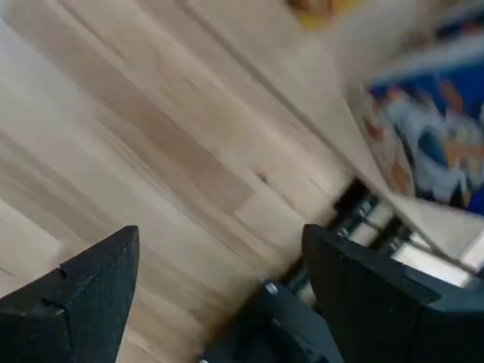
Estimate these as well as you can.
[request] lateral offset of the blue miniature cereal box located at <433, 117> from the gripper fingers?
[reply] Something like 0.093 m to the right.
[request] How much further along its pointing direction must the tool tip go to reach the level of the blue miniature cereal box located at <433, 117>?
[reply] The blue miniature cereal box located at <433, 117>: 0.046 m.
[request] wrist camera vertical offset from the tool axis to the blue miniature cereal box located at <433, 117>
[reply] Target offset 0.033 m up.
